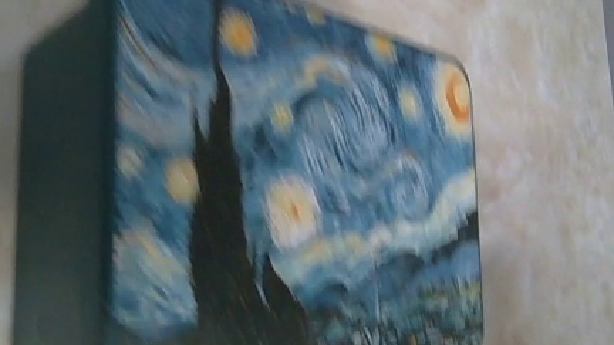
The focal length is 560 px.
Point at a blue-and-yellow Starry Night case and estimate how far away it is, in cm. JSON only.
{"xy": [273, 264], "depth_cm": 16.3}
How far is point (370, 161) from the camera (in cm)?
19.5
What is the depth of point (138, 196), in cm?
13.6
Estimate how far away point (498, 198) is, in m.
0.41
